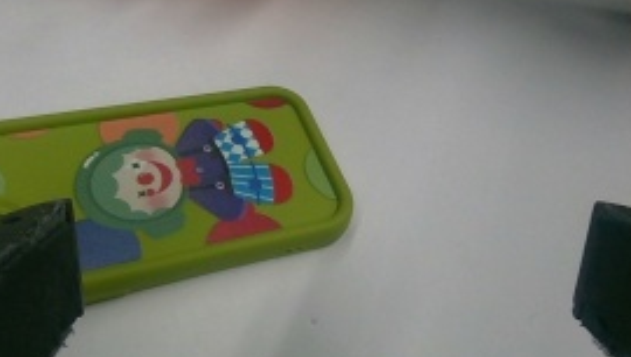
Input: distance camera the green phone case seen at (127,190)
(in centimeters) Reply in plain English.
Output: The green phone case seen at (127,190) appears at a camera distance of 17.7 centimeters.
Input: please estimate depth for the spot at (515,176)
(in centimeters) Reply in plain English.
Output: From the viewpoint of this photo, the spot at (515,176) is 23.9 centimeters away.
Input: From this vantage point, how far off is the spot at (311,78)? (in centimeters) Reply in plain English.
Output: In this image, the depth of the spot at (311,78) is roughly 25.0 centimeters.
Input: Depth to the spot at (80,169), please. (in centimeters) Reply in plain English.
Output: Looking through the camera, the spot at (80,169) is about 17.8 centimeters away.
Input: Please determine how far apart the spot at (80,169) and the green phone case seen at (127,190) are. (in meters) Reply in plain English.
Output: Between the spot at (80,169) and the green phone case seen at (127,190), the distance is 0.019 meters.
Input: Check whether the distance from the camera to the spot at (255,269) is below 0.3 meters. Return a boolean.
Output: True
